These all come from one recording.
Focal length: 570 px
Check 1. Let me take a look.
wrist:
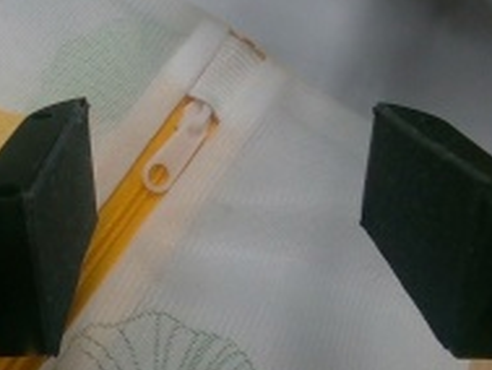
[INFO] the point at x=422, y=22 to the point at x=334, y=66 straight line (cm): 5
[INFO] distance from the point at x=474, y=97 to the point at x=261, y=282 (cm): 11
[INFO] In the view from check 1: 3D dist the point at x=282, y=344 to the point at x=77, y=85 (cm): 8
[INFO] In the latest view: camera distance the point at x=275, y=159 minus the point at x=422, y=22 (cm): -5
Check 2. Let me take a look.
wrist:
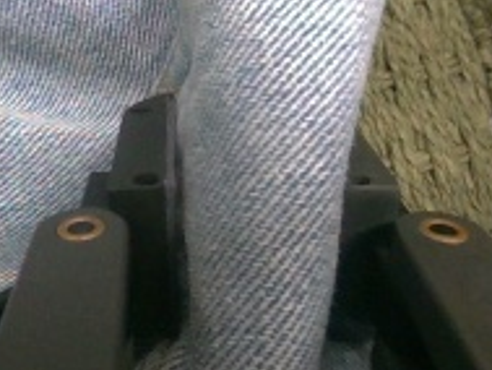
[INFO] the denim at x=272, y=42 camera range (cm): 8
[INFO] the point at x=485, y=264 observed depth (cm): 7
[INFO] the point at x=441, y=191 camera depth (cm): 17
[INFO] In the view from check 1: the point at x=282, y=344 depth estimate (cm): 13
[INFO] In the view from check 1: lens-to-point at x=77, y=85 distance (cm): 14
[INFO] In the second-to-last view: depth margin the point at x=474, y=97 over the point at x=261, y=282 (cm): 7
